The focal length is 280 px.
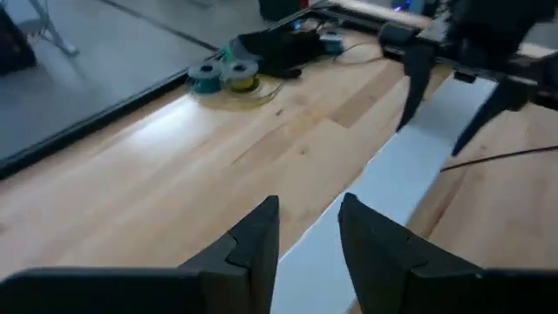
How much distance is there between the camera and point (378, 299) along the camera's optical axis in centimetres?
7.0

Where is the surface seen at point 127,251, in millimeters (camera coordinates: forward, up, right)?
(328, -108, -180)

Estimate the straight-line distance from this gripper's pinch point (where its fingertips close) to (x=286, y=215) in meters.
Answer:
0.251

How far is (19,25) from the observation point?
109.87 inches

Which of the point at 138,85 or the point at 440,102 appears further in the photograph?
the point at 138,85

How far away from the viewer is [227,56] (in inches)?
22.69

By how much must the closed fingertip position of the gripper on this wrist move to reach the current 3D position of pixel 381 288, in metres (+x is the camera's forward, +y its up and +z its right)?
(-0.041, -0.012, 0.014)

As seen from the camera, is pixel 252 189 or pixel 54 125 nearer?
pixel 252 189

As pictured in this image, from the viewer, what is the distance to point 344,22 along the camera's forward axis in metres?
0.715

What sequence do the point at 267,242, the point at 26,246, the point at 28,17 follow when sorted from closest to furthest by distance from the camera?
1. the point at 267,242
2. the point at 26,246
3. the point at 28,17

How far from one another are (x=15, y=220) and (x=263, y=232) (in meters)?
0.449

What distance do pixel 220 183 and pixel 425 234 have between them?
268 millimetres

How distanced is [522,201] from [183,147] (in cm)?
47.6

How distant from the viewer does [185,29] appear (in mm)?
3130

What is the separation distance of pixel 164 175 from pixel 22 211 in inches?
7.21

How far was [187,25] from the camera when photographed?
3182mm

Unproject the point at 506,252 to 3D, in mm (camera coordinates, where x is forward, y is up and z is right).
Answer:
(313, -105, 252)

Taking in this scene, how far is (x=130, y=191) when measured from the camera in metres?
0.386

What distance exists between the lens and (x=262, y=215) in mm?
85

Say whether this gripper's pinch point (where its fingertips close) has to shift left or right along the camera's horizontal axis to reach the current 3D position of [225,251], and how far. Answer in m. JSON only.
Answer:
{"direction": "left", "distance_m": 0.023}

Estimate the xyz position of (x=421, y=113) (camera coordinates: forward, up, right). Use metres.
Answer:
(0.289, 0.047, 0.144)

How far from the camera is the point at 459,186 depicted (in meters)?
0.377

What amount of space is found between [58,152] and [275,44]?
43.8cm

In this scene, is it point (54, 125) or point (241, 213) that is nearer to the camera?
point (241, 213)

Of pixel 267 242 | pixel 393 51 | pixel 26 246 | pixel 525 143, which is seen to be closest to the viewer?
pixel 267 242

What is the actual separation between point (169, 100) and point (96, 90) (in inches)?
92.38

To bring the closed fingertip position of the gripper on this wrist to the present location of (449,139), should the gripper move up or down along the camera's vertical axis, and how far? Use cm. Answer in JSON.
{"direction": "up", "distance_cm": 3.7}
